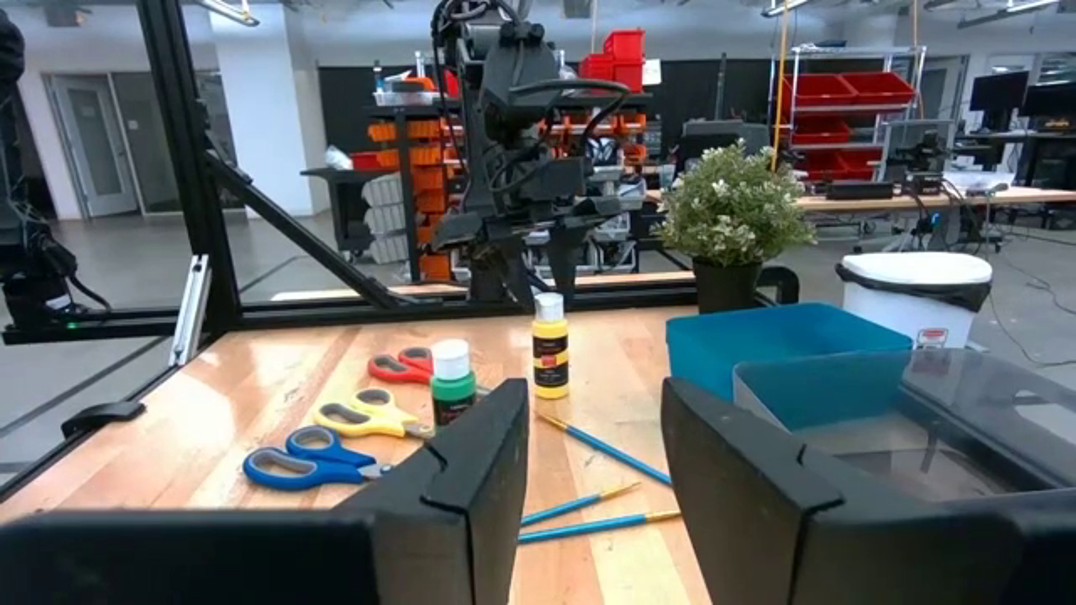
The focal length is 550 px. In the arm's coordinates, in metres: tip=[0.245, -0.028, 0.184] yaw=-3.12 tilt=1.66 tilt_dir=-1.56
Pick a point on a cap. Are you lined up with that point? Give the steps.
Cap: pixel (550, 303)
Where the gripper would land if it went straight down: below the picture
Offset right in the picture ≈ -0.003 m
Offset up in the picture ≈ 0.380 m
Picture right, in the arm's axes = (cos(yaw), sin(yaw)) = (cos(-3.12), sin(-3.12)) = (-1.000, -0.022)
Picture up, in the arm's axes = (-sin(yaw), cos(yaw)) = (0.022, -1.000)
Move = offset right × picture right + offset up × picture up = -0.003 × (-1.000, -0.022) + 0.380 × (0.022, -1.000) = (0.011, -0.380) m
Target = tip + move = (0.245, -0.028) + (0.011, -0.380) = (0.256, -0.408) m
Distance to move = √(0.011² + (-0.380)²) = 0.380 m
Lined up (within 0.02 m)? 0.380 ≥ 0.02, so no
